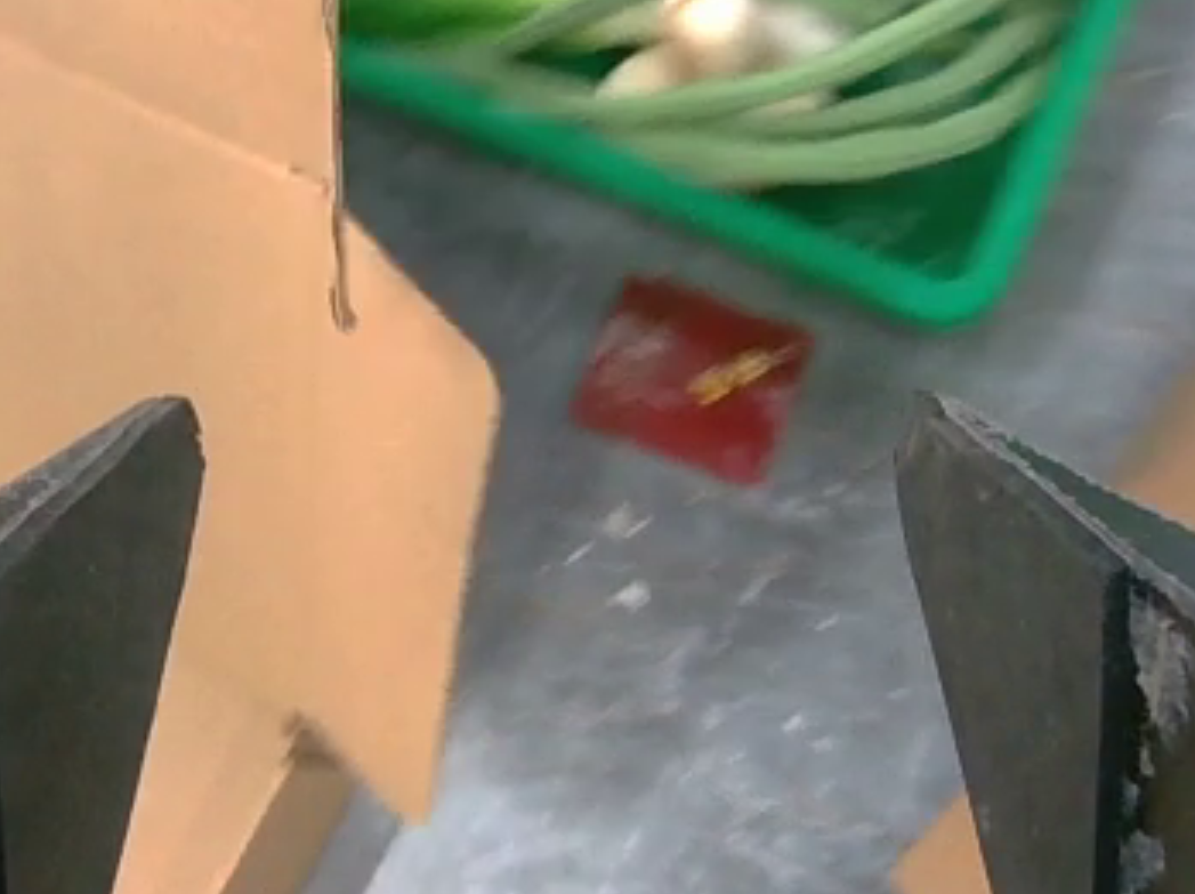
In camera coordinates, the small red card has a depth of 465 mm.
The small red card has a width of 70 mm.
